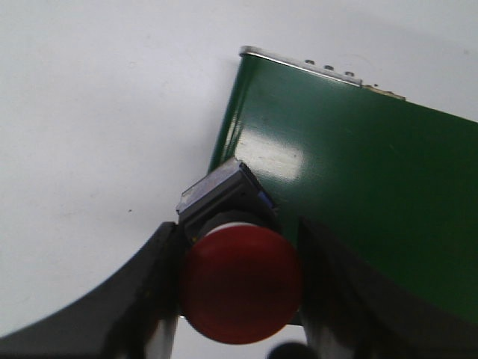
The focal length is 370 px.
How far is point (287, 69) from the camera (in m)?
0.236
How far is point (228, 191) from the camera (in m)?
0.146
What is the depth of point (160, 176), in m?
0.304
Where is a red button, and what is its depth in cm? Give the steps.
Position in the image: (241, 282)
Opposite edges: (180, 284), (301, 284)
Apparent span = 301 − 180 = 121 px
Actual span ≈ 3.6 cm
Distance = focal length × actual span ÷ apparent span = 370 × 3.6 ÷ 121 = 11.0 cm
